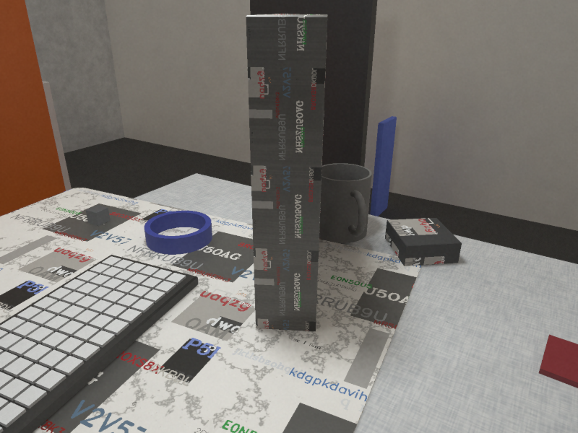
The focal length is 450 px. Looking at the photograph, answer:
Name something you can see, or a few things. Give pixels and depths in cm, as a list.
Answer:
- box [286, 164]: 38.4 cm
- mug [344, 202]: 60.5 cm
- block [97, 215]: 67.0 cm

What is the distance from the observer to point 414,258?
57.0 centimetres

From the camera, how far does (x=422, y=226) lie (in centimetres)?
61.3

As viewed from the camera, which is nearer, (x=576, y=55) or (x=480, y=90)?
(x=576, y=55)

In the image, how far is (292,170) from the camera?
1.266 ft

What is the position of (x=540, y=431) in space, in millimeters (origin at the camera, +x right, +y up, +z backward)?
(197, -168, -351)

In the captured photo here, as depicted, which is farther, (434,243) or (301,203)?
(434,243)

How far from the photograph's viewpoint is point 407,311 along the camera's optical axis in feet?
1.611

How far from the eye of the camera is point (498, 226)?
256.1 centimetres

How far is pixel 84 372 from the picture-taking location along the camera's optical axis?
15.16 inches

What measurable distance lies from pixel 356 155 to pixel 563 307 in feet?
4.333

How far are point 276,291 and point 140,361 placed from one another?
0.463 feet

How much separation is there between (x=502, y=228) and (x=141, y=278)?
244.4cm

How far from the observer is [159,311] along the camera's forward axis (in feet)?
1.533

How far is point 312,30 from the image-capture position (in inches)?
13.33

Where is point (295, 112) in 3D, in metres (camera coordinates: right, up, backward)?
(0.006, 0.084, -0.365)

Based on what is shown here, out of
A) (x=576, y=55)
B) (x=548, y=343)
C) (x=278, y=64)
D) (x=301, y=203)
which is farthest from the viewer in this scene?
(x=576, y=55)

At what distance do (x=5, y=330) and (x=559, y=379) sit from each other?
1.690 feet
